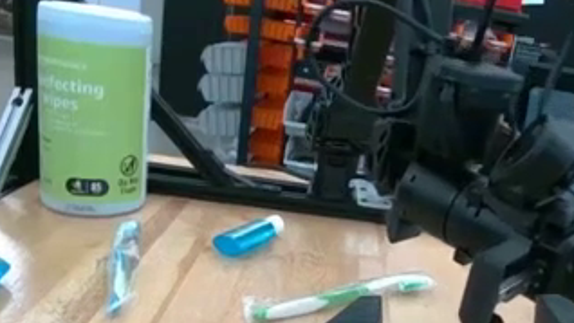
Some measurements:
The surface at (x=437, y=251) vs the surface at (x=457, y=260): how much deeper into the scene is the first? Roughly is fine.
28 cm

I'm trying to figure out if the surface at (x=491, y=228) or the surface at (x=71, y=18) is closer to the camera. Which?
the surface at (x=491, y=228)

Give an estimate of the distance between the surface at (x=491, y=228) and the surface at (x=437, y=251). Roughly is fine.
32 cm

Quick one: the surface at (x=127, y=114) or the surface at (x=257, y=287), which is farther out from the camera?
the surface at (x=127, y=114)

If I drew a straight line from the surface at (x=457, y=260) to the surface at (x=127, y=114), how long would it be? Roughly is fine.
41 cm

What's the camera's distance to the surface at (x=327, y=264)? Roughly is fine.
61 cm

